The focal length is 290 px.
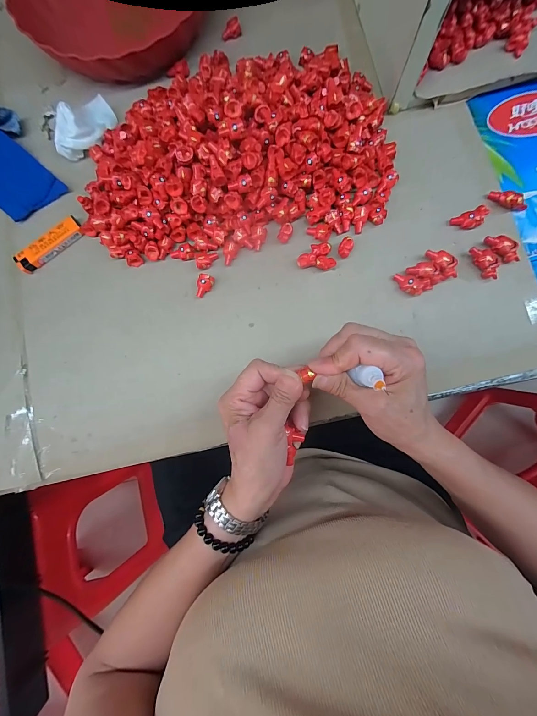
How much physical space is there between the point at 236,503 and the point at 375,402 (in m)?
0.137

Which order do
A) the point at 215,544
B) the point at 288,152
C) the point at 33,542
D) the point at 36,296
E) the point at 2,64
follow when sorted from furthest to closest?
the point at 33,542, the point at 2,64, the point at 36,296, the point at 288,152, the point at 215,544

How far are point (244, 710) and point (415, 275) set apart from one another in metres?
0.356

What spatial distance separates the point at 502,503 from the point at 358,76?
46.9 centimetres

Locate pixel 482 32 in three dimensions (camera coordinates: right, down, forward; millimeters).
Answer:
(228, -347, 310)

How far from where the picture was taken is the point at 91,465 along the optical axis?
1.019 feet

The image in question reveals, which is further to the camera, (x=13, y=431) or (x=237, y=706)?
(x=13, y=431)

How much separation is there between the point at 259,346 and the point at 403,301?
0.159 meters

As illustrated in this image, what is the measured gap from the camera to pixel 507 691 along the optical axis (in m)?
0.148

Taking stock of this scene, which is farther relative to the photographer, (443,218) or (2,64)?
(2,64)

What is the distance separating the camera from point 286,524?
0.282 metres

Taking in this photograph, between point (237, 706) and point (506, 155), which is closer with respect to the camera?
point (237, 706)

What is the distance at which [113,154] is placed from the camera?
1.091 ft

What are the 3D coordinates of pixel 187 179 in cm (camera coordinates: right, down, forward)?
(-8.3, -18.4, 30.0)

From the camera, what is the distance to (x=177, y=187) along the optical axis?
29.7 cm

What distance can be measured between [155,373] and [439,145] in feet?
1.346

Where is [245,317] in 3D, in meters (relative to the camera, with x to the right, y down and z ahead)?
(-0.025, -0.044, 0.316)

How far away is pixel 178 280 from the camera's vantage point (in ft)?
1.067

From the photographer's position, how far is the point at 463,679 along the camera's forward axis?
0.510 feet

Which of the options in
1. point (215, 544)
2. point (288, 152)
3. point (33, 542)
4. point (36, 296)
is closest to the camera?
point (215, 544)

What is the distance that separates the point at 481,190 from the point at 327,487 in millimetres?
365

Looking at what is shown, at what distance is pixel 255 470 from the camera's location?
0.737ft

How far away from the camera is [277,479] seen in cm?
24.1
